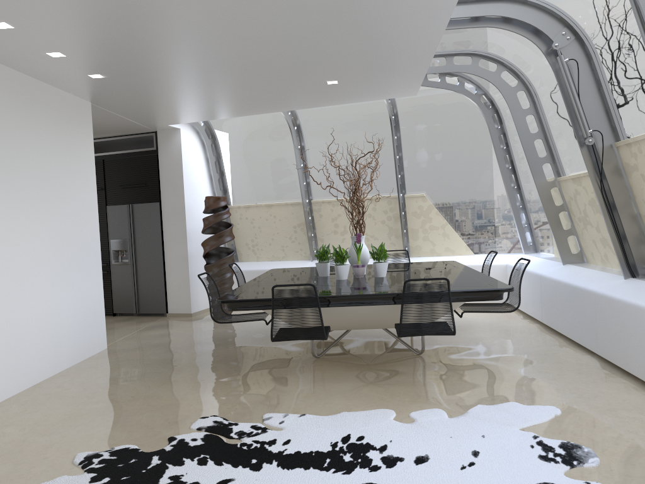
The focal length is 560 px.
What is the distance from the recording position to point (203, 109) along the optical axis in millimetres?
7273

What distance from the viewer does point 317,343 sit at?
630 centimetres

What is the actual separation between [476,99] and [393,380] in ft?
15.0

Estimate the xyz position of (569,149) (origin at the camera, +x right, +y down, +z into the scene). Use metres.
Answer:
(2.65, -0.99, 6.00)

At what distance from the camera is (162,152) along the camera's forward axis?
28.4 feet

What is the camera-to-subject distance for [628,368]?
444 cm

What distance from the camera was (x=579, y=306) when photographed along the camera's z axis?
17.7ft

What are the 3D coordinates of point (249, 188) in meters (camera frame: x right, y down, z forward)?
(-1.25, -0.92, 9.51)

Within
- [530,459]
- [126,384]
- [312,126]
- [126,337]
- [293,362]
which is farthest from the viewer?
[312,126]

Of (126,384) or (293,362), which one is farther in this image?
(293,362)

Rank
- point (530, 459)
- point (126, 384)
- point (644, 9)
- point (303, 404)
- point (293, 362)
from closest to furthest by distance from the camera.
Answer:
1. point (530, 459)
2. point (644, 9)
3. point (303, 404)
4. point (126, 384)
5. point (293, 362)

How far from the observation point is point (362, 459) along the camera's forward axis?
3178 millimetres

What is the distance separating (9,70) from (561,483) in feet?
17.6

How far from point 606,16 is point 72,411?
16.9ft

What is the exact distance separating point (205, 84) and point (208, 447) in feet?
12.9

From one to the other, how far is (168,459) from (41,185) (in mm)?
3347

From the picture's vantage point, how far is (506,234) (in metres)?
8.52

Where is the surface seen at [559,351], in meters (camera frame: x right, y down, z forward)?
(2.28, 1.06, 5.39)

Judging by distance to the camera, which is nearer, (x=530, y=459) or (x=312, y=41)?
(x=530, y=459)

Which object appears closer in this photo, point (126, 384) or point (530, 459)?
point (530, 459)

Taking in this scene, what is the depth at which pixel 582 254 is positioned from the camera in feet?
21.3

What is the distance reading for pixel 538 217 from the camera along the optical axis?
782 cm

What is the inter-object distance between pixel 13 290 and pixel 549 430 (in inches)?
175
